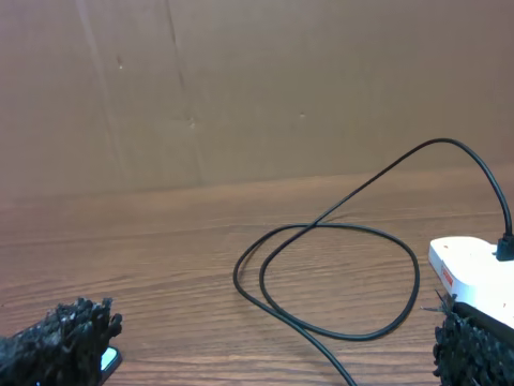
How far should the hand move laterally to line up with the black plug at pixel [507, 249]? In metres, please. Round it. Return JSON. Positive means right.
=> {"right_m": 0.19}
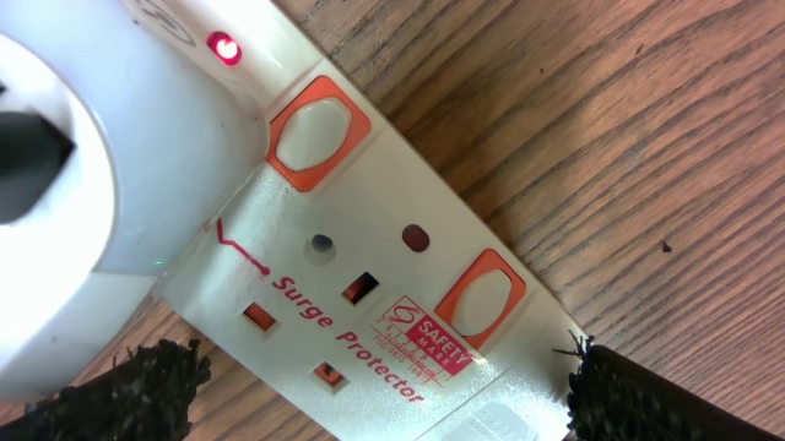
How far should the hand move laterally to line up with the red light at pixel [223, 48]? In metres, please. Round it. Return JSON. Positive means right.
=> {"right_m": -0.03}
